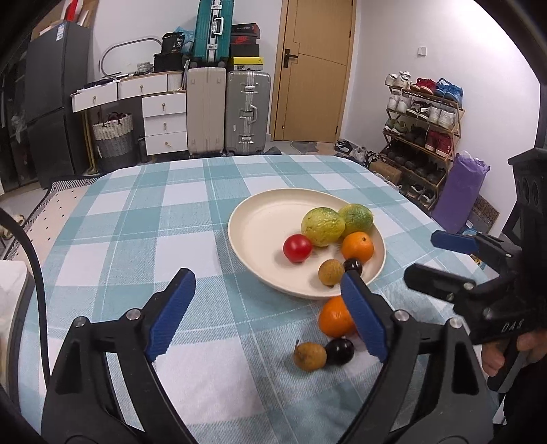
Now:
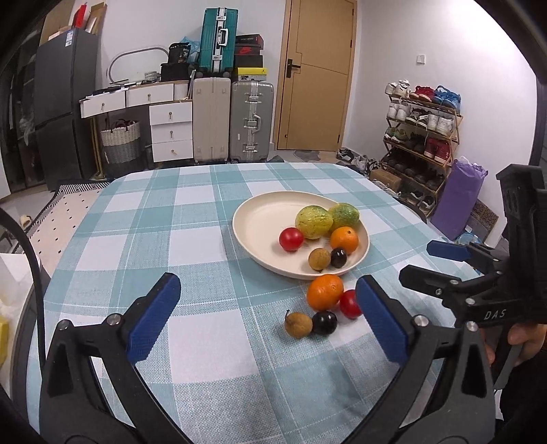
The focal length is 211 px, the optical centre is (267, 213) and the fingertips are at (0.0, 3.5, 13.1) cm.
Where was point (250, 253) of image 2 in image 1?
[246, 265]
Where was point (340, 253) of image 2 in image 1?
[355, 265]
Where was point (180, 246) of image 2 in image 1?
[167, 256]
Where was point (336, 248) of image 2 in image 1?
[350, 258]
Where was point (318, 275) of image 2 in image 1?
[332, 295]
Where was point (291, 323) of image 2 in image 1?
[302, 357]
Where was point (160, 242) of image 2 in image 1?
[145, 251]
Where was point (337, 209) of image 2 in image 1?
[350, 211]
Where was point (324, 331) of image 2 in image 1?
[339, 361]
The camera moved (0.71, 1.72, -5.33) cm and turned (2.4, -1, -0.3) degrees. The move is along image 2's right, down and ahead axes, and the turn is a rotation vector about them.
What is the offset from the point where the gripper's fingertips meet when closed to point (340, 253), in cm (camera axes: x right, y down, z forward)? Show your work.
In image 1: (355, 265)
Lens distortion: too large to triangulate
Depth by eye ≈ 28.9 cm
Right of the camera ≈ 10.6 cm
Down from the camera ≈ 5.8 cm
Offset = (right, down, depth) − fingertips = (10.6, 5.8, 28.9) − (0.0, 3.5, 13.1) = (10.6, 2.3, 15.8) cm
Between the fingers? no
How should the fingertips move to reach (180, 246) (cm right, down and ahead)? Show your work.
In image 1: (167, 256)
Lens distortion: too large to triangulate
Depth by eye ≈ 31.5 cm
Right of the camera ≈ -14.1 cm
Down from the camera ≈ 5.2 cm
Offset = (right, down, depth) − fingertips = (-14.1, 5.2, 31.5) − (0.0, 3.5, 13.1) = (-14.1, 1.7, 18.4) cm
Between the fingers? no
